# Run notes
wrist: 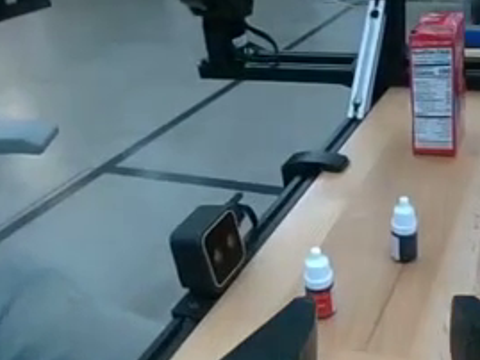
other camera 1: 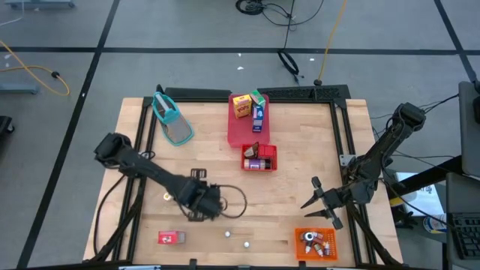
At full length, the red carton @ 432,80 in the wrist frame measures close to 129mm.
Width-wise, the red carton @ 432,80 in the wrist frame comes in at 48mm.
